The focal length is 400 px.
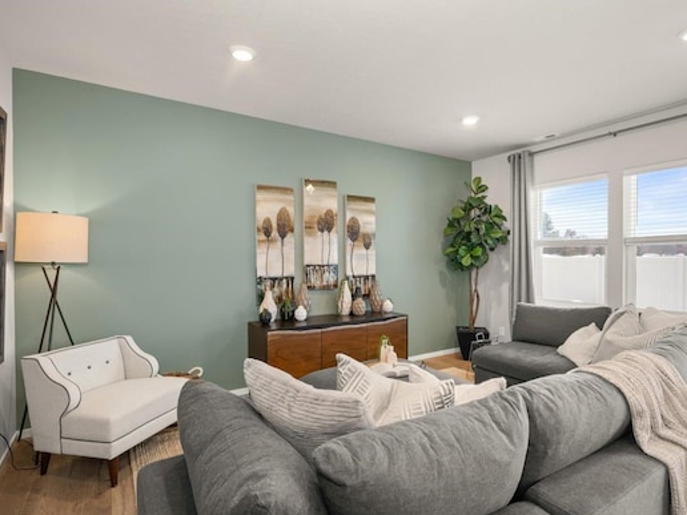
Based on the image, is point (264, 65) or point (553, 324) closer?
point (264, 65)

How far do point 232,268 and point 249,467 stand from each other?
3009mm

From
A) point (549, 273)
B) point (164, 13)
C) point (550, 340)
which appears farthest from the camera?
point (549, 273)

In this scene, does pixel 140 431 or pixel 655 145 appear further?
pixel 655 145

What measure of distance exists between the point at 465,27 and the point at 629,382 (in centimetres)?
201

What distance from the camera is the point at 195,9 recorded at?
2.19 metres

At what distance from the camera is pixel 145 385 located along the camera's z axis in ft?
8.99

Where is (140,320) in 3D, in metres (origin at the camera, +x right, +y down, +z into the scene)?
(-1.63, 0.51, 3.34)

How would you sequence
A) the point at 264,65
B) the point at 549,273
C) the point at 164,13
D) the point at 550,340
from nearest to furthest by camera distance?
the point at 164,13, the point at 264,65, the point at 550,340, the point at 549,273

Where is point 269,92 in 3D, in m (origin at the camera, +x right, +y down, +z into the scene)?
(-0.58, -1.32, 3.24)

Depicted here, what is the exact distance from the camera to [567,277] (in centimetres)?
434

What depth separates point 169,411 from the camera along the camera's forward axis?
270cm

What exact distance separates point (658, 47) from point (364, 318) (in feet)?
10.2

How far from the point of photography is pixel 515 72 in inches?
110

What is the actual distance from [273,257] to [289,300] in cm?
44

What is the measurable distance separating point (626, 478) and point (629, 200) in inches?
138

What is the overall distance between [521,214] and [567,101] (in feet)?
5.11

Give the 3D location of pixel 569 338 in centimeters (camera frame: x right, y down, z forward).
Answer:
(184, 66, 312)

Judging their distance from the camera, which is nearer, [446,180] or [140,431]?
[140,431]

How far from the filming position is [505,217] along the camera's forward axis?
15.9ft

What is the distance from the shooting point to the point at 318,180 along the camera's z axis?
4.19 metres

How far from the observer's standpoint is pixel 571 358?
9.68ft

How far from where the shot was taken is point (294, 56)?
2.64 meters
